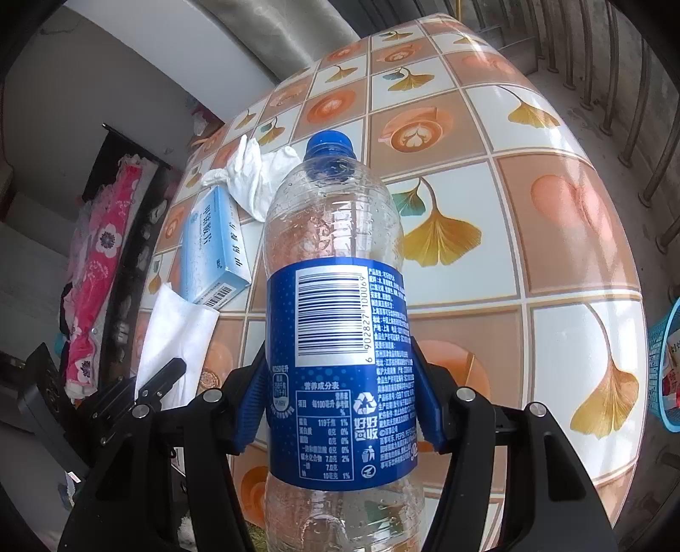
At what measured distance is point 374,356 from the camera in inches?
3.19

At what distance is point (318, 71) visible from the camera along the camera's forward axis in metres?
0.353

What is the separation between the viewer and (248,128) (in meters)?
0.382

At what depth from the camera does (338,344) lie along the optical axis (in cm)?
8.1

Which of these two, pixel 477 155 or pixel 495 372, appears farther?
pixel 477 155

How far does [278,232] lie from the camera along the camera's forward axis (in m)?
0.108

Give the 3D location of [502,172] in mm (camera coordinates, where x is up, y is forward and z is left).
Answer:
(72, 135, -108)

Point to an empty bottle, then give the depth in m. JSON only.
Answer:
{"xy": [336, 323], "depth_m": 0.084}

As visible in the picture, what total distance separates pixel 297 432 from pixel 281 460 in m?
0.015

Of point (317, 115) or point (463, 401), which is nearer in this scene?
point (463, 401)

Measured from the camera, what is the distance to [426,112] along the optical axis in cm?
19.1

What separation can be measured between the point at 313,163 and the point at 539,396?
162 millimetres

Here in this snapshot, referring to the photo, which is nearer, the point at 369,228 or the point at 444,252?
the point at 369,228

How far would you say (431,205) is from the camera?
0.519 ft

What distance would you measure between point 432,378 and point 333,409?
1.45 inches

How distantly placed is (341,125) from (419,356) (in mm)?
253

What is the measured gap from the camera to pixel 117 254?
142.0 centimetres

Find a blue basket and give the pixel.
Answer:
(665, 365)

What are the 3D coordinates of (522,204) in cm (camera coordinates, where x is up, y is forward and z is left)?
(4.7, 12.2, -11.0)
